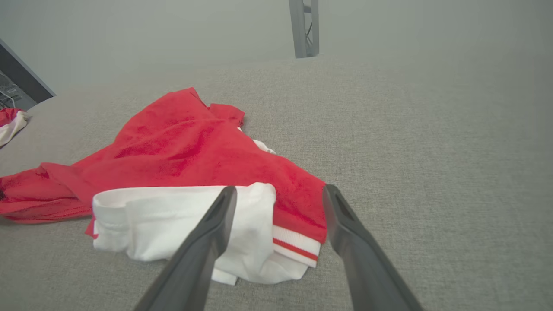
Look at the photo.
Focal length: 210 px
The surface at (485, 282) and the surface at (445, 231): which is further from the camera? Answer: The surface at (445, 231)
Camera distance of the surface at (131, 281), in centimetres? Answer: 16.1 cm
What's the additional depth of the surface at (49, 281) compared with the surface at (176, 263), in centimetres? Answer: 10.9 cm
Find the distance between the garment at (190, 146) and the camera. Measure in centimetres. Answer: 17.0 cm
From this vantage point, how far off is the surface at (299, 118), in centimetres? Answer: 24.4 cm
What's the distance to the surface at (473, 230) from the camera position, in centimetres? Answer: 14.1 cm
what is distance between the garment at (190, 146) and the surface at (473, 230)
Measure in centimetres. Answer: 21.3 cm
